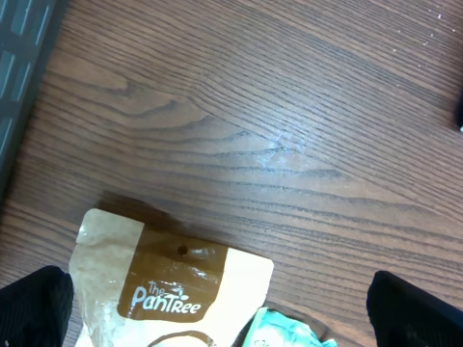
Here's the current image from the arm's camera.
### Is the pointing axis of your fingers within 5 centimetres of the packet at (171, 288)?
nope

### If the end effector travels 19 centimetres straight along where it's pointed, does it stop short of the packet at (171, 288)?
nope

